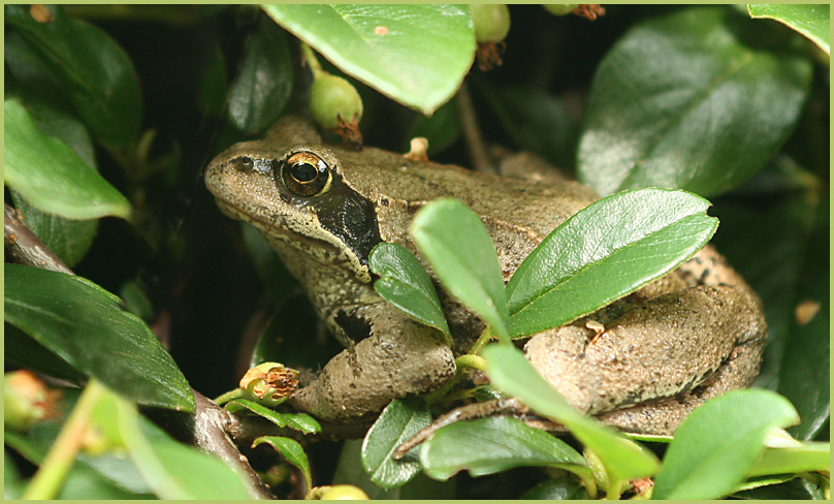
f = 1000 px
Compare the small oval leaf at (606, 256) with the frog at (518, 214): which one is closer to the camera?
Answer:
The small oval leaf.
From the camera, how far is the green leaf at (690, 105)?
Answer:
5.3 inches.
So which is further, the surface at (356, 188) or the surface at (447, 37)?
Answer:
The surface at (356, 188).
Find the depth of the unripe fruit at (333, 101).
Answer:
4.9 inches.
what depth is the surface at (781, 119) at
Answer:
5.3 inches.
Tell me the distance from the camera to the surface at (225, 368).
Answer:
5.7 inches.
